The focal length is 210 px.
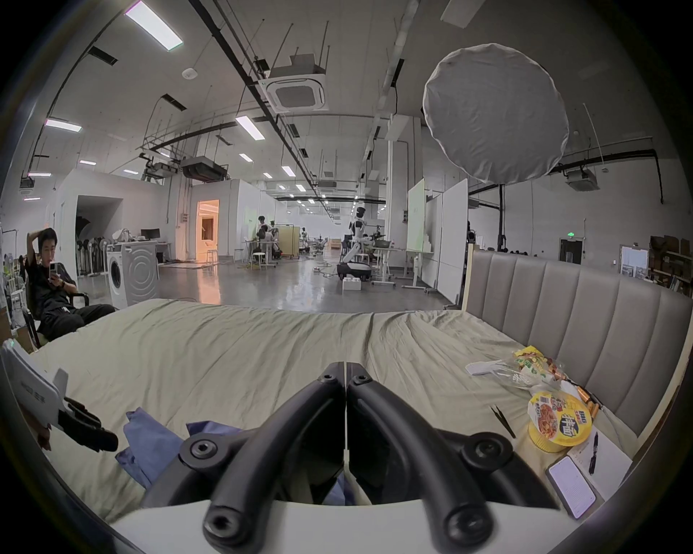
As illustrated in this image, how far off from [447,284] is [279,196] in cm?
727.9

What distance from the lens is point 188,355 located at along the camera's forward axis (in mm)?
484

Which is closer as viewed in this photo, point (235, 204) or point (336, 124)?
point (336, 124)

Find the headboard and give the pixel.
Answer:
(562, 319)

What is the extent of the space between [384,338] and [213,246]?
7.833 m

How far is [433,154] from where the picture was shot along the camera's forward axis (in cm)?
625.8

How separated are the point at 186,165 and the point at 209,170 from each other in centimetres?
87.8

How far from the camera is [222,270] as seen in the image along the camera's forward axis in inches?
193.82

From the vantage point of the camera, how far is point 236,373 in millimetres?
458

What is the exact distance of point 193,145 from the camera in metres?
4.996

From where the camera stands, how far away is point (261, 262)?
219.11 inches

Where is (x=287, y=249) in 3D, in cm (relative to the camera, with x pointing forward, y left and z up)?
(731.5, 220.5, 101.2)

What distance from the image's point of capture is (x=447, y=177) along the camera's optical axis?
6906 millimetres

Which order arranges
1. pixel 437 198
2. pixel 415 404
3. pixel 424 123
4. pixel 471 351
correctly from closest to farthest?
pixel 415 404
pixel 471 351
pixel 437 198
pixel 424 123

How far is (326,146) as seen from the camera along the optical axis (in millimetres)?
6794

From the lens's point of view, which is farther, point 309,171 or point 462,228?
point 309,171

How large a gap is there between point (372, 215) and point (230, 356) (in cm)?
750.8

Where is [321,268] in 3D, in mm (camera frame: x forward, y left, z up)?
(5508, 679, 234)
